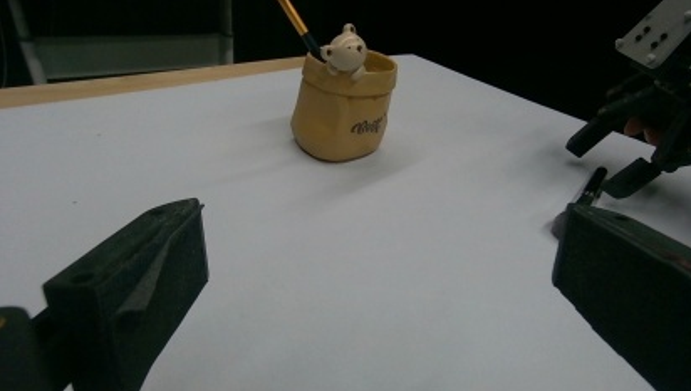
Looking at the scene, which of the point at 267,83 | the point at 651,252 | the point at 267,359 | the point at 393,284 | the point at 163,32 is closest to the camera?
the point at 651,252

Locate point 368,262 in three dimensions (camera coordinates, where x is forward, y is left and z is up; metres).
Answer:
(0.225, -0.014, -0.041)

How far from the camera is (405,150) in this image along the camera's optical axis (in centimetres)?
35.6

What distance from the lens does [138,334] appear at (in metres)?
0.064

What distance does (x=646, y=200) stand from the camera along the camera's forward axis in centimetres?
35.5

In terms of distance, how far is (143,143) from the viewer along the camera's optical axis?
0.292 m

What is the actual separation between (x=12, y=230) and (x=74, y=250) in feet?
0.129

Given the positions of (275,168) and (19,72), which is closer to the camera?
(275,168)

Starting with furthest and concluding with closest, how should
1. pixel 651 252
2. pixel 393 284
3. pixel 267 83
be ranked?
pixel 267 83, pixel 393 284, pixel 651 252

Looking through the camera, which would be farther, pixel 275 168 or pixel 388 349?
pixel 275 168

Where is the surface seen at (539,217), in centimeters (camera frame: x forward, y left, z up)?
(30.0, -15.9, -1.8)

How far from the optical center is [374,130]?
1.018ft

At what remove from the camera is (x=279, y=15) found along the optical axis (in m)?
1.799

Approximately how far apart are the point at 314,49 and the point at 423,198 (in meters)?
0.147

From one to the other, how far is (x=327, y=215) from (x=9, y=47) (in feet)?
5.279

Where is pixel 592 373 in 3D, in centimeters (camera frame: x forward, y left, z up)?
(18.7, -12.8, -9.2)

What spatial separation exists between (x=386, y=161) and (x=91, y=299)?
0.954ft

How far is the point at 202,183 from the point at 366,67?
0.580 ft

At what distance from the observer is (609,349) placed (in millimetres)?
201

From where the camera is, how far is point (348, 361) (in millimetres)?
170

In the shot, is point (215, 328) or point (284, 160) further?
point (284, 160)

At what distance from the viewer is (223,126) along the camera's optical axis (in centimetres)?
33.8

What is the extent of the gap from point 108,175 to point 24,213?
0.053 meters
